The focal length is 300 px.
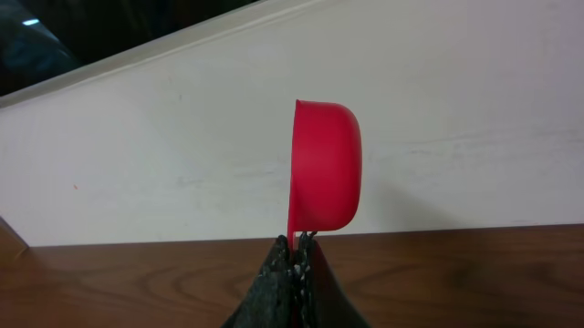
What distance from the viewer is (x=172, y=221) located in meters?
0.601

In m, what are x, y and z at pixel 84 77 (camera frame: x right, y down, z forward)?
(-0.340, -0.141, 0.487)

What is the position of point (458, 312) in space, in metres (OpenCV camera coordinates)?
(0.198, 0.175, 0.343)

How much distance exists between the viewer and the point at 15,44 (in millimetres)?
631

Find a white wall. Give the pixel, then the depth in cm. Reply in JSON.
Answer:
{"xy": [182, 164], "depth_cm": 51.5}

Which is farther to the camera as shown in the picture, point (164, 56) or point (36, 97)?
point (36, 97)

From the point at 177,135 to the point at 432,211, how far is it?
41.8 centimetres

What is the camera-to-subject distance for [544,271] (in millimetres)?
352

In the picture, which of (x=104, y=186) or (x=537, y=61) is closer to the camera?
(x=537, y=61)

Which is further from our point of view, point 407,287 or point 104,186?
point 104,186

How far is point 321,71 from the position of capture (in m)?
0.378

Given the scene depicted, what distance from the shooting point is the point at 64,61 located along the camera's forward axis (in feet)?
2.193

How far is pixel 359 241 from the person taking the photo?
48.0cm

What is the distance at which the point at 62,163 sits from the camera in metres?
0.600

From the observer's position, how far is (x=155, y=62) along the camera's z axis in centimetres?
42.8

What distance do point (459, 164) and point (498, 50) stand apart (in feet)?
0.479

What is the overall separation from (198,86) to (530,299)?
496 mm

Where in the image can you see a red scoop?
(323, 168)

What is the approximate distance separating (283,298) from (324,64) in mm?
346
